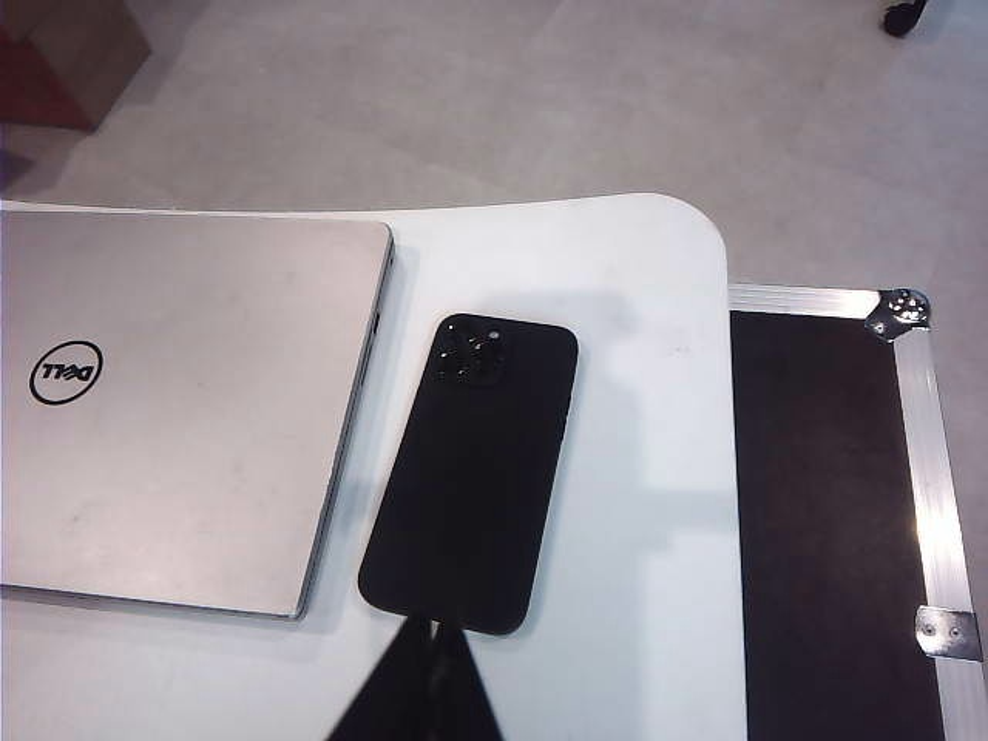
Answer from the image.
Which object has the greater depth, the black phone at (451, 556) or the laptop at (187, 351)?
The laptop is the more distant one.
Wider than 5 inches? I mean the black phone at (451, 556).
No
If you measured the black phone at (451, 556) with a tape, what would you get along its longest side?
It's about 16.1 centimeters long.
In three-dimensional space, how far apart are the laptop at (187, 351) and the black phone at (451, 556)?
Approximately 18.7 centimeters.
